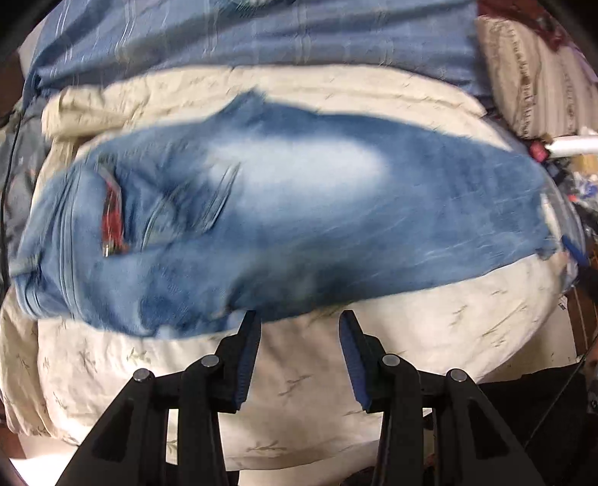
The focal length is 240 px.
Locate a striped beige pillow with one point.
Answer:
(535,82)

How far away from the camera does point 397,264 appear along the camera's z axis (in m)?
0.159

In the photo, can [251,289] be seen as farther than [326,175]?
No

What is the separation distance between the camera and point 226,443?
0.104 metres

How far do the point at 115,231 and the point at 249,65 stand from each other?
0.362m

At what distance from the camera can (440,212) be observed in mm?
177

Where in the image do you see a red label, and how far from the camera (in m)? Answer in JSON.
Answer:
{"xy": [113, 220], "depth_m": 0.125}

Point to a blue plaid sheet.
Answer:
(261, 36)

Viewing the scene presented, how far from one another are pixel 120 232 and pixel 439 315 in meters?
0.244

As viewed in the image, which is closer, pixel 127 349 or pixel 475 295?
pixel 127 349

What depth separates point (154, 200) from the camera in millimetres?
147

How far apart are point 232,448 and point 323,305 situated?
0.119m

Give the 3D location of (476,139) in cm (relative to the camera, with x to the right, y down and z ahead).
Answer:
(26.6, -16.2, 25.1)

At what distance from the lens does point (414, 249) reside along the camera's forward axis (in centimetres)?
16.1

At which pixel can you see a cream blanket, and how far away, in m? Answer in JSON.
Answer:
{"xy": [299, 380], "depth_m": 0.131}

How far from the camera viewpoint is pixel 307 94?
0.911 feet

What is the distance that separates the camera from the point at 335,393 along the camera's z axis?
128 mm

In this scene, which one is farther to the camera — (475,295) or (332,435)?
(475,295)

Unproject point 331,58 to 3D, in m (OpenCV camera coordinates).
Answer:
(0.058, -0.333, 0.319)

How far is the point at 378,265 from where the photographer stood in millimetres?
157

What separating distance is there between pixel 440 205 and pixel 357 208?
0.081 metres
